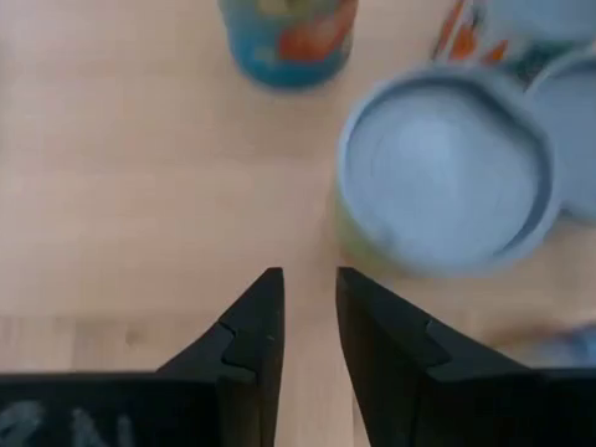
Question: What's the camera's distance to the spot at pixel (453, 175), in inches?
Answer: 4.8 inches

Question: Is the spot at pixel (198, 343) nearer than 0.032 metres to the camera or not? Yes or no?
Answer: no

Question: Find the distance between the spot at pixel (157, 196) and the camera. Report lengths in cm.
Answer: 20.3 centimetres

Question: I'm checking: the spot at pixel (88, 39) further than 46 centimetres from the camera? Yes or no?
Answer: no

